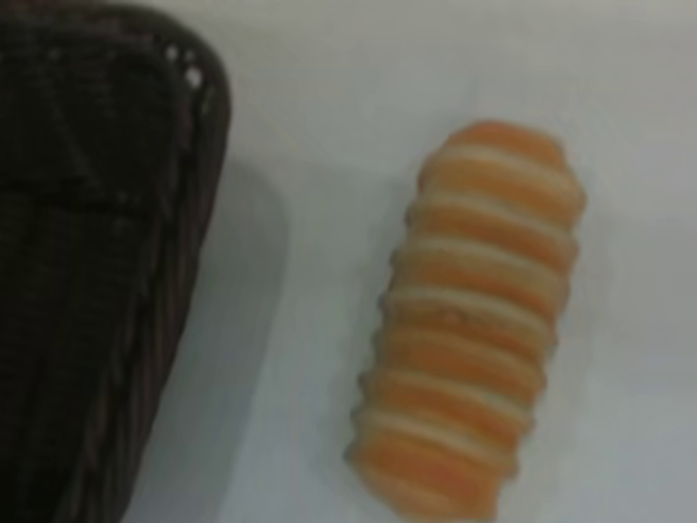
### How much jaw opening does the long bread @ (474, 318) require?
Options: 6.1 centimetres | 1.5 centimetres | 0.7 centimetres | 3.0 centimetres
6.1 centimetres

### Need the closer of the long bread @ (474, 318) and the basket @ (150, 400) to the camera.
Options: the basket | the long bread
the basket

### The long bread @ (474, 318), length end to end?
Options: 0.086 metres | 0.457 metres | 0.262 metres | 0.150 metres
0.150 metres

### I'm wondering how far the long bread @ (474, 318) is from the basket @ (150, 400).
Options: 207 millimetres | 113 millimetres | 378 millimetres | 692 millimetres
113 millimetres

